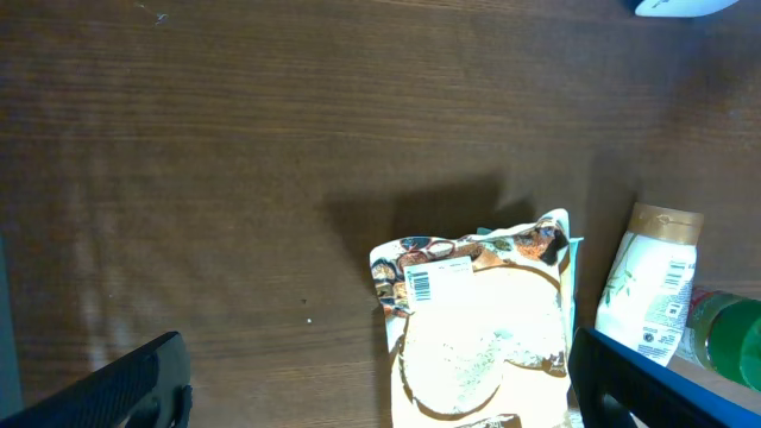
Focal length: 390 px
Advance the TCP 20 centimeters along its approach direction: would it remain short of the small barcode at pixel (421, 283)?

No.

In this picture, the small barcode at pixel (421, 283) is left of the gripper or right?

Right.

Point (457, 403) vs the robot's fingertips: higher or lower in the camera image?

Lower.

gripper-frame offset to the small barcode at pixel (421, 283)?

Right: 3.0 centimeters, then down: 9.4 centimeters, then forward: 15.9 centimeters.

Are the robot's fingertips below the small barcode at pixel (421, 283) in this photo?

Yes.

